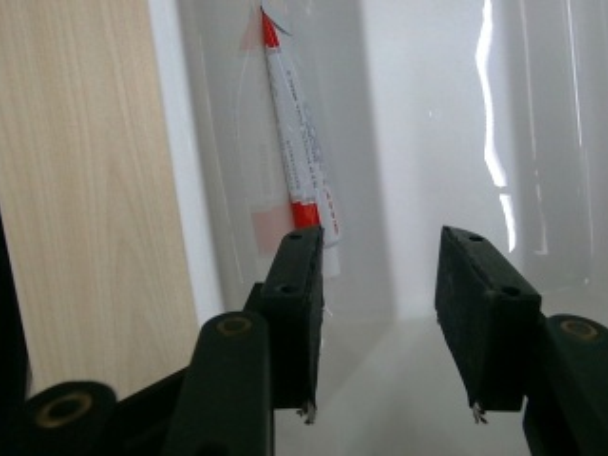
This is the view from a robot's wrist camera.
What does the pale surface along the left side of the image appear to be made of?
Wood or a wood-effect laminate.
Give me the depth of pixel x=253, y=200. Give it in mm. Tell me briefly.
It's about 235 millimetres away.
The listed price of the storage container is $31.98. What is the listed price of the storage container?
$31.98
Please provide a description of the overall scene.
A black two-fingered gripper is positioned over a glossy white container. Inside the container, near its left side, lies a slender red and white item with printed text. A pale surface with a wood-grain pattern is visible to the left of the container.
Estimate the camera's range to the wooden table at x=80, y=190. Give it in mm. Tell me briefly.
Approximately 245 millimetres.
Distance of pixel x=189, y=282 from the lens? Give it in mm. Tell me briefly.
Roughly 242 millimetres.
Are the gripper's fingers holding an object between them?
No, they are not.
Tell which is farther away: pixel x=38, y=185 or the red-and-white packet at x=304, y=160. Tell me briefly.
Pixel x=38, y=185 is the more distant one.
